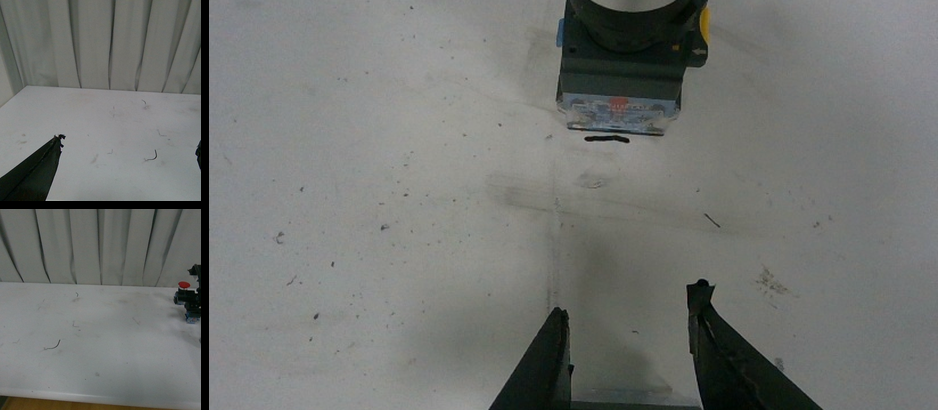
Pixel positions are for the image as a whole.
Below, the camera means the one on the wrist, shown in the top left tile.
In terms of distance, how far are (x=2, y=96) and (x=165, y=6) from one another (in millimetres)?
631

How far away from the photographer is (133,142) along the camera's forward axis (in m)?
0.456

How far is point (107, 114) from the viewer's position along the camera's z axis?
571 millimetres

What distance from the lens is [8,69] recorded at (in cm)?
64.6

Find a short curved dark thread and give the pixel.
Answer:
(155,156)

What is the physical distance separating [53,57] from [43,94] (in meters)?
0.151

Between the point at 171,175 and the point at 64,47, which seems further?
the point at 64,47

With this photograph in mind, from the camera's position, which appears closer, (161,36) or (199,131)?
(199,131)

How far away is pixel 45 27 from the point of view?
604 mm

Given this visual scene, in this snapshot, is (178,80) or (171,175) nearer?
(171,175)

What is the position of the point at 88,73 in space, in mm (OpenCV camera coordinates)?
(-49, -109, 682)

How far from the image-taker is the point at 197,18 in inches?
20.46

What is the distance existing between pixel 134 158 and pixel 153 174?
0.200ft

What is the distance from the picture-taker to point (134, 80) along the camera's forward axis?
0.680 m

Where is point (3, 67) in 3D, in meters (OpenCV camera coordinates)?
(-0.346, -0.115, 0.619)

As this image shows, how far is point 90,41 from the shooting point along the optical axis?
0.600 metres

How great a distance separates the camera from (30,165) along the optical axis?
2.93 inches

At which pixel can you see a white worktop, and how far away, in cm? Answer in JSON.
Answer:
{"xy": [83, 121], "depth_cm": 53.9}

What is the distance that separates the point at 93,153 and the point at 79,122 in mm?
140
